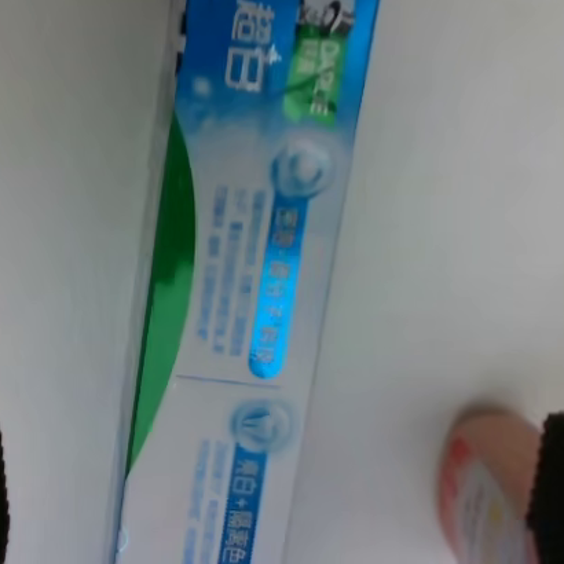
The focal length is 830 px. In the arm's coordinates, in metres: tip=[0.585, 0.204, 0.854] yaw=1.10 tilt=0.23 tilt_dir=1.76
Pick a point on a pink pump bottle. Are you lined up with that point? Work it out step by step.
Pink pump bottle: at (482, 482)
Going straight down, the gripper lands at: (195, 267)
Error right in the image ≈ 0.084 m
Error up in the image ≈ -0.073 m
Image right, in the arm's axes = (cos(yaw), sin(yaw)) = (cos(1.10), sin(1.10)) = (0.454, 0.891)
Image up, in the arm's axes = (-sin(yaw), cos(yaw)) = (-0.891, 0.454)
Move = error right · image right + error up · image up = 0.084 · (0.454, 0.891) + (-0.073) · (-0.891, 0.454) = (0.103, 0.042) m
Target = tip + move = (0.585, 0.204) + (0.103, 0.042) = (0.688, 0.246) m
Distance to move = √(0.103² + 0.042²) = 0.111 m
Lined up (within 0.02 m)? 0.111 ≥ 0.02, so no
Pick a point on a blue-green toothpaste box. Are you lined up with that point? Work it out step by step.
Blue-green toothpaste box: at (255, 260)
Going straight down, the gripper lands at: (195, 267)
Error right in the image ≈ 0.015 m
Error up in the image ≈ 0.002 m
Image right, in the arm's axes = (cos(yaw), sin(yaw)) = (cos(1.10), sin(1.10)) = (0.454, 0.891)
Image up, in the arm's axes = (-sin(yaw), cos(yaw)) = (-0.891, 0.454)
Move = error right · image right + error up · image up = 0.015 · (0.454, 0.891) + 0.002 · (-0.891, 0.454) = (0.005, 0.014) m
Target = tip + move = (0.585, 0.204) + (0.005, 0.014) = (0.590, 0.218) m
Distance to move = √(0.005² + 0.014²) = 0.015 m
Lined up (within 0.02 m)? 0.015 < 0.02, so yes
